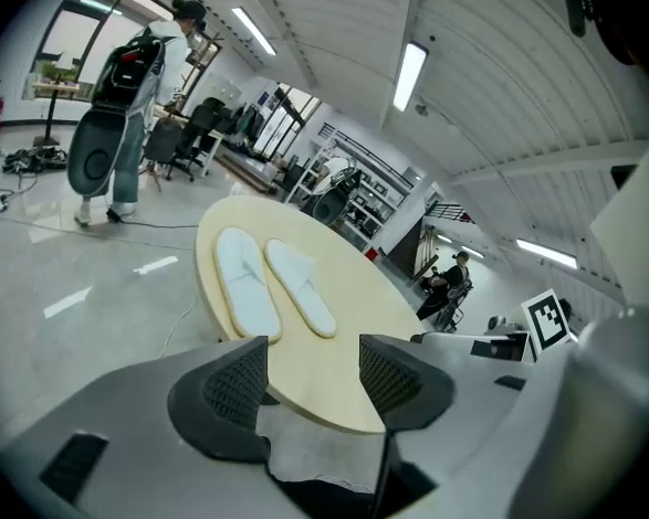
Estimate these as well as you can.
[request] How far from the camera would you say point x=262, y=204 is, in meters?
[reply] Its depth is about 0.66 m.
[request] Depth reading at point x=419, y=125, in meters?
[reply] Close to 2.28 m.
[request] How far away does point x=180, y=306 sit from the point where this was shot, in meters?
[reply] Depth: 0.77 m.
